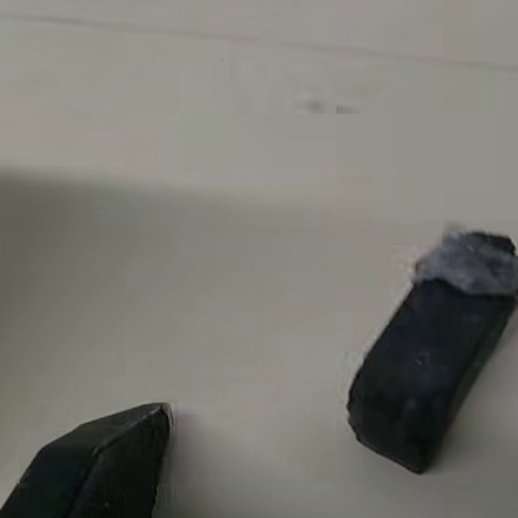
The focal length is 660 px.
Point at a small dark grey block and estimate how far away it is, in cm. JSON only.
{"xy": [434, 358], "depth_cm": 9.2}
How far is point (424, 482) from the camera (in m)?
0.10
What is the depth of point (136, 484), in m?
0.08
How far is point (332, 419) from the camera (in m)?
0.10
